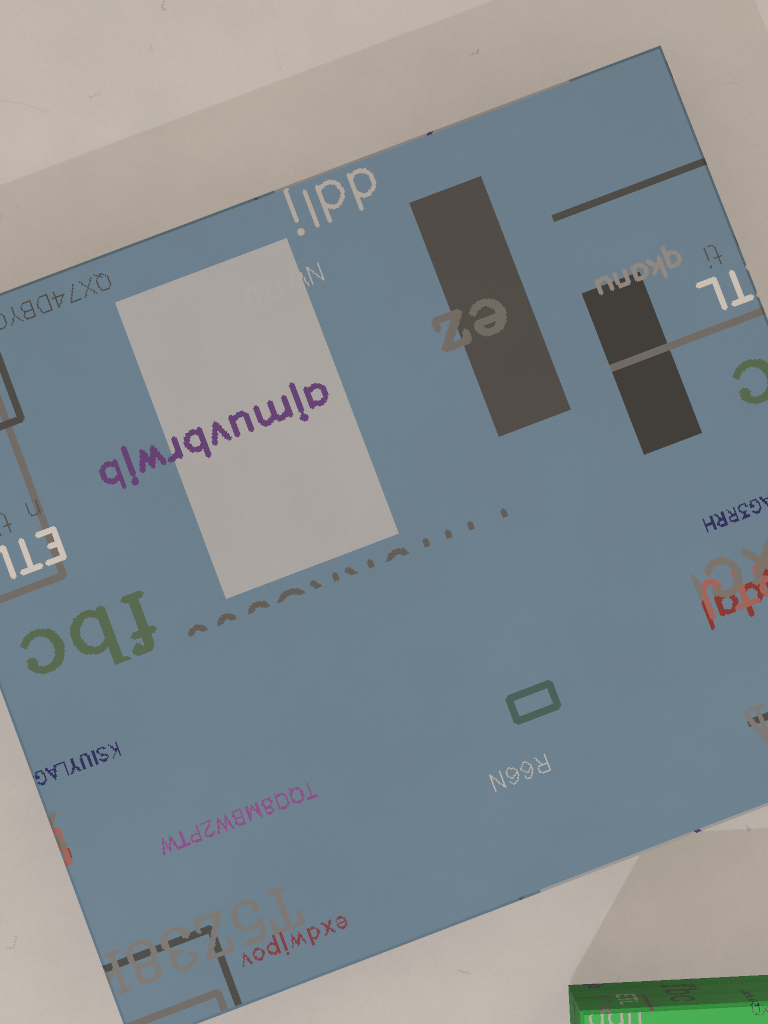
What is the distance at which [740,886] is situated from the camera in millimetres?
426

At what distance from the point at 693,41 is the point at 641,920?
214mm

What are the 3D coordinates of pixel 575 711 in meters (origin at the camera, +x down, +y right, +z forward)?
(0.045, 0.043, 0.403)

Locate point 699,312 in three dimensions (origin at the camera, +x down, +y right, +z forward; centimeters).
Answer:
(-4.6, 7.2, 40.7)

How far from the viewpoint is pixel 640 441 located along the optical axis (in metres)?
0.406

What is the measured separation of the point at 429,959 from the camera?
42.6 cm

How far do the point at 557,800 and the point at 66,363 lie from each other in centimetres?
15.0

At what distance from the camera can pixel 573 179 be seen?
40.8 cm

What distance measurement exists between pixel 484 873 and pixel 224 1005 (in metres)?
0.066

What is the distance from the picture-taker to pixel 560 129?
0.409 m

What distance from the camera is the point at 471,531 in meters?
0.405

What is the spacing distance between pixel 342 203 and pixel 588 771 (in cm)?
14.1

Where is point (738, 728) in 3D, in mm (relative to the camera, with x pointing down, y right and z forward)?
(49, 80, 403)

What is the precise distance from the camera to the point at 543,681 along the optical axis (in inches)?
15.88

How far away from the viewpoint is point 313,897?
0.401m

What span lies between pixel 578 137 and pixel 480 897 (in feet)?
0.574

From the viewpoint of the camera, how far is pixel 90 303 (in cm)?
40.7

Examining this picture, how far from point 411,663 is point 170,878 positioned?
7.3cm
